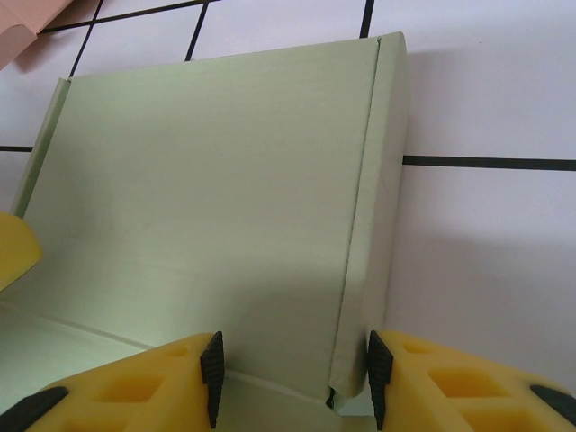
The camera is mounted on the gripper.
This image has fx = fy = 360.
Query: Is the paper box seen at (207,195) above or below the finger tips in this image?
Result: above
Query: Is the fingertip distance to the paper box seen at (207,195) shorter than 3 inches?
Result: yes
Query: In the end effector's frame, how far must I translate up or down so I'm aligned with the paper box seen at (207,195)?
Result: 1.1 inches up
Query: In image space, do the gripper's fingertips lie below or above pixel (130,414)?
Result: above
